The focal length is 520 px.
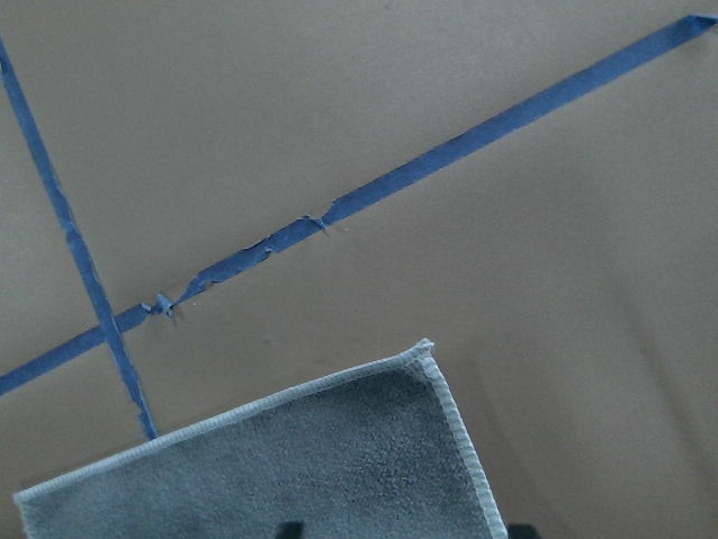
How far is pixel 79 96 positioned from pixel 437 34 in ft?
0.649

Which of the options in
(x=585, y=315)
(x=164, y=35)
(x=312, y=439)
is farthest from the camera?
(x=164, y=35)

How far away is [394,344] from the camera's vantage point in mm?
245

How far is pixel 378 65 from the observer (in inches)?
9.75

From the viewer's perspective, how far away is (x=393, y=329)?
24.5 cm

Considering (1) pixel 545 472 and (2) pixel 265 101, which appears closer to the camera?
(1) pixel 545 472

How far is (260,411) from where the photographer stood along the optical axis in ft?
0.849

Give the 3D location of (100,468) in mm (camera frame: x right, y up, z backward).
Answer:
(-139, -108, -281)

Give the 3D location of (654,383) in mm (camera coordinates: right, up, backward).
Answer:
(124, -48, -218)

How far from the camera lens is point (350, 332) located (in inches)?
9.84

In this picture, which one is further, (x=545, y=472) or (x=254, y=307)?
(x=254, y=307)

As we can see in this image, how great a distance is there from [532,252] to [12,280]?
28.4 centimetres

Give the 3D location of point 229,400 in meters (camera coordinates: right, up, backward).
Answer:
(-0.066, -0.066, -0.265)

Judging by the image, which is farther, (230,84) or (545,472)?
(230,84)

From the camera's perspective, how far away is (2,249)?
0.983ft

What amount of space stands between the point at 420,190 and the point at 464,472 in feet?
0.422

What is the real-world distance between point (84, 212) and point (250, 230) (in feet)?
0.327

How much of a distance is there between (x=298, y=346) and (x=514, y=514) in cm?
12.4

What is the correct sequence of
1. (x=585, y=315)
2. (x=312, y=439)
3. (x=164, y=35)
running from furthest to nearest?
(x=164, y=35) → (x=312, y=439) → (x=585, y=315)

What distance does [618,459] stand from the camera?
221 millimetres

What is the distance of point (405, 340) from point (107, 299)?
0.164 meters

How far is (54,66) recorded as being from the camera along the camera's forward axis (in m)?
0.293

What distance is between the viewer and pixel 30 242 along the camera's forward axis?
0.295 metres
